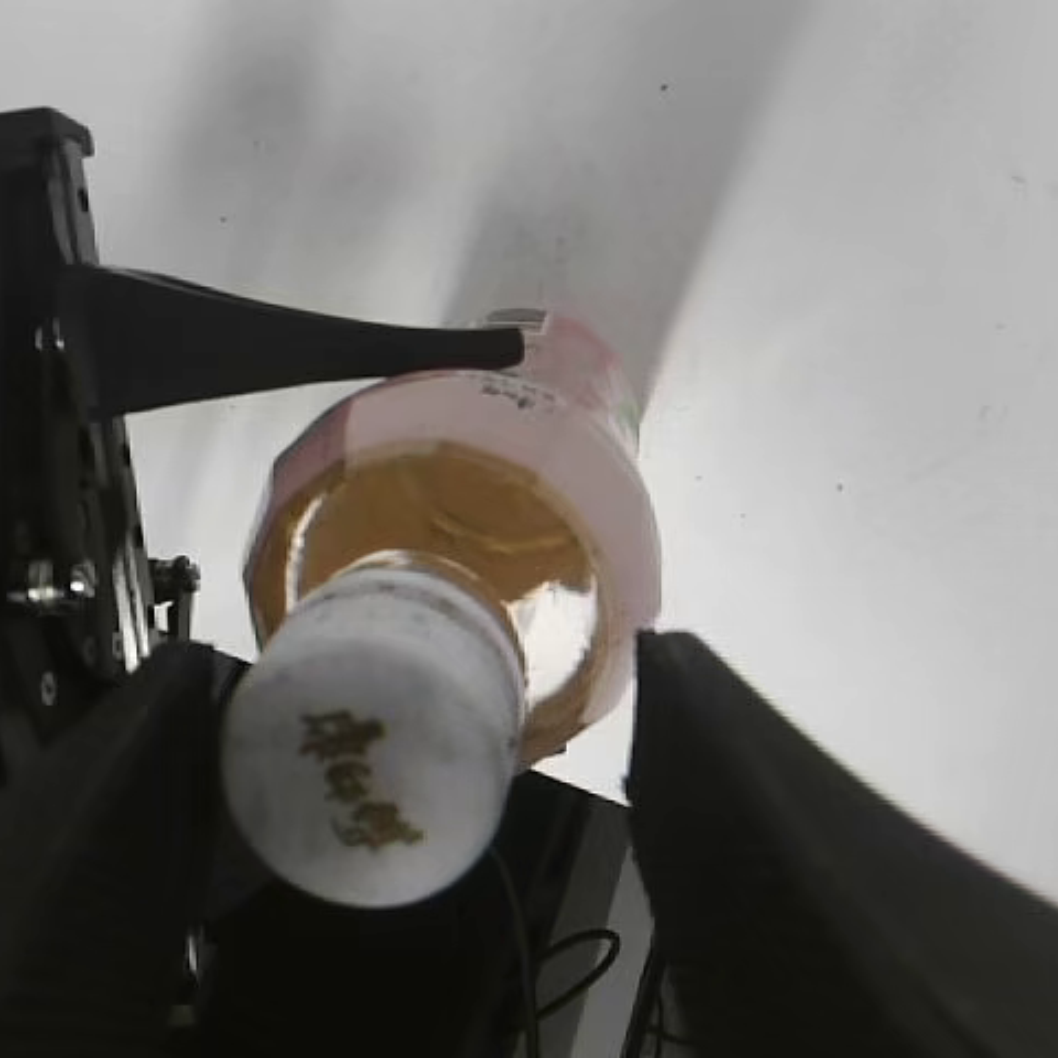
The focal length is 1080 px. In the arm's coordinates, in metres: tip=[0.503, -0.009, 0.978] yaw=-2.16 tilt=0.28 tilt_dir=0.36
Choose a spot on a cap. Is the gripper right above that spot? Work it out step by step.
Cap: pixel (375, 761)
Where the gripper would land: (424, 715)
Offset right in the picture ~ 0.000 m
Offset up in the picture ~ 0.006 m, ignoring height (the point only appears below the landing spot because of the viewpoint)
Picture right, in the arm's axes = (cos(yaw), sin(yaw)) = (cos(-2.16), sin(-2.16)) = (-0.556, -0.831)
Picture up, in the arm's axes = (-sin(yaw), cos(yaw)) = (0.831, -0.556)
Move = offset right * picture right + offset up * picture up = 0.000 * (-0.556, -0.831) + 0.006 * (0.831, -0.556) = (0.005, -0.003) m
Goal = tip + move = (0.503, -0.009) + (0.005, -0.003) = (0.508, -0.012) m
Distance to move = sqrt(0.005**2 + (-0.003)**2) = 0.006 m
Lined up (within 0.02 m)? 0.006 < 0.02, so yes
